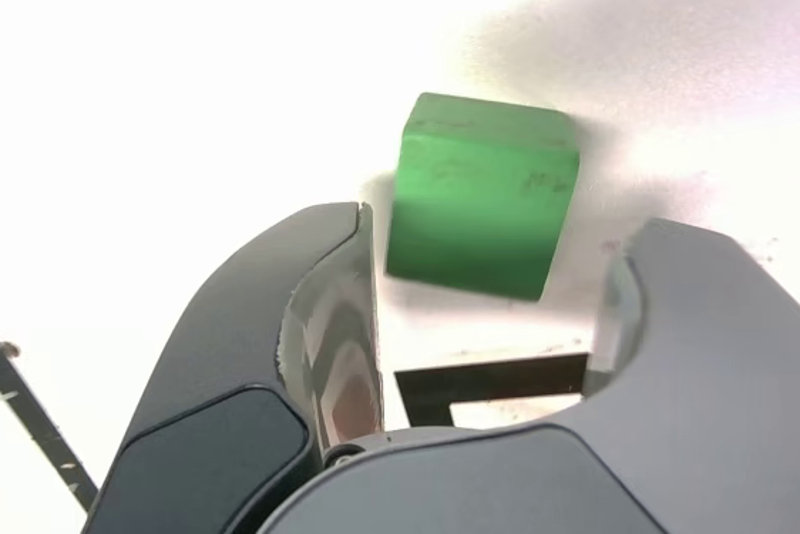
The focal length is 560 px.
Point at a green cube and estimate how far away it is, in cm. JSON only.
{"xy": [488, 168], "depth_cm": 12.6}
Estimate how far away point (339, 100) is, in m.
0.17
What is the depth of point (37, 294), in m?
0.23
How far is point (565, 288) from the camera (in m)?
0.18
